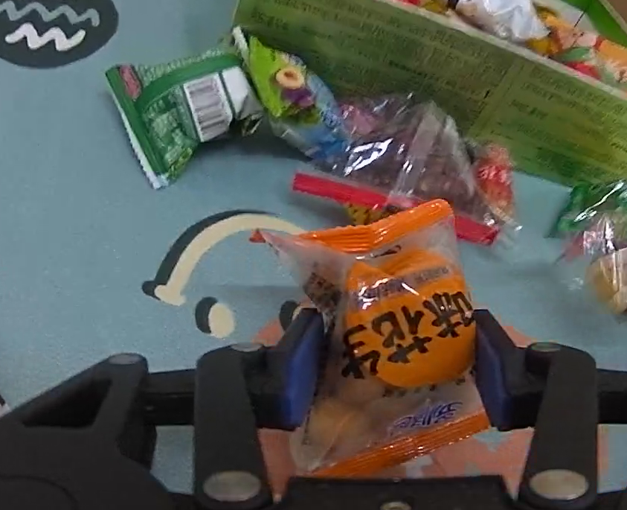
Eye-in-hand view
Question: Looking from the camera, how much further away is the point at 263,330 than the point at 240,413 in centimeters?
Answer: 10.2

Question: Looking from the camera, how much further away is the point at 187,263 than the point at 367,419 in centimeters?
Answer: 5.6

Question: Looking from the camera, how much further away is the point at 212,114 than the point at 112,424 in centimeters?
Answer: 12.6

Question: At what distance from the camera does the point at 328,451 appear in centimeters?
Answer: 13.6

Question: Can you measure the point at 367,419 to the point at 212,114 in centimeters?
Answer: 12.8

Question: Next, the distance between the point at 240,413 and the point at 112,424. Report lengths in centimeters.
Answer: 2.0

